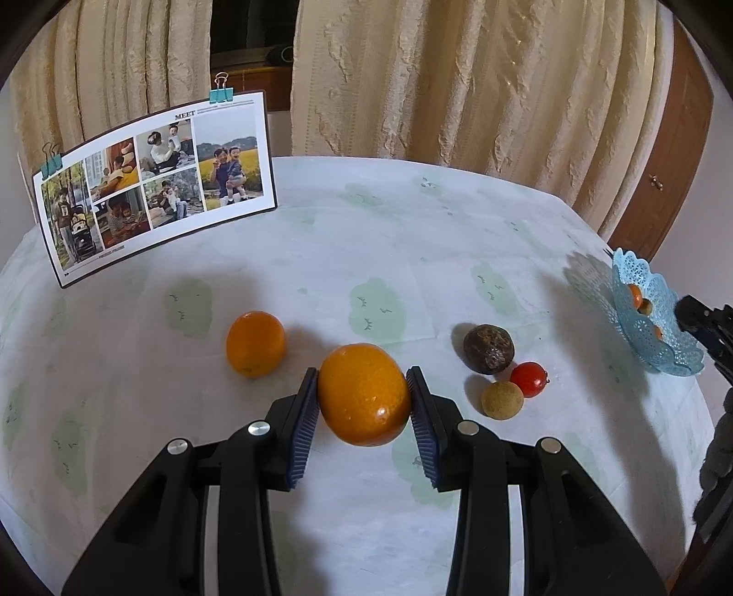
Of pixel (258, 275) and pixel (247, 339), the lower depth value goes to pixel (247, 339).
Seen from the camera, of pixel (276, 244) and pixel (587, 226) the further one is pixel (587, 226).
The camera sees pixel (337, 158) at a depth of 36 cm.
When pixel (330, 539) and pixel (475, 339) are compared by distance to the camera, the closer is pixel (330, 539).
